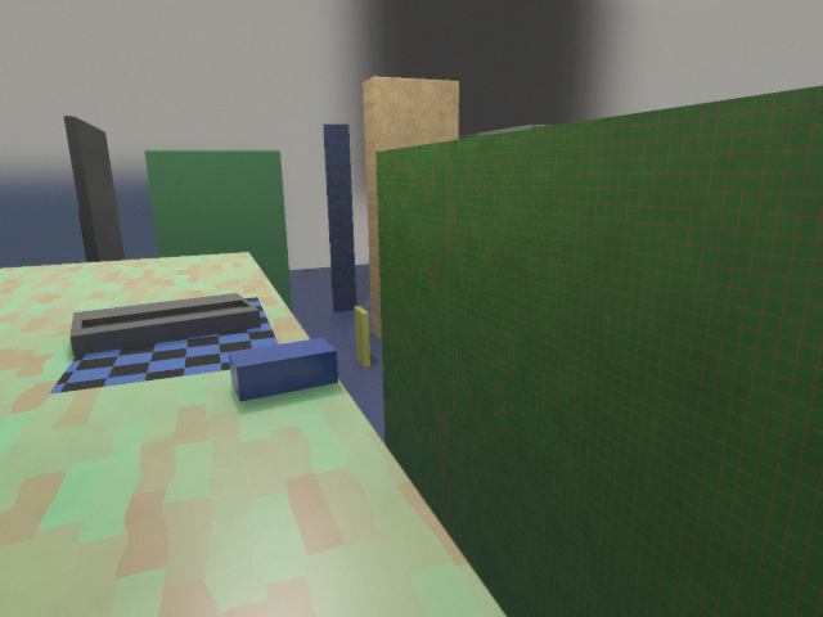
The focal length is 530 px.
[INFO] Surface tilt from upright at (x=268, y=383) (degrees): 0 degrees
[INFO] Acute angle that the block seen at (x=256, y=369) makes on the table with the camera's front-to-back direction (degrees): 63 degrees
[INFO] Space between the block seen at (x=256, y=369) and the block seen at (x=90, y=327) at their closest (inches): 6.9 inches
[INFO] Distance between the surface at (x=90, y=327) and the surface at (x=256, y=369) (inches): 12.4 inches
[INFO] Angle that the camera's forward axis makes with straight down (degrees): 76 degrees
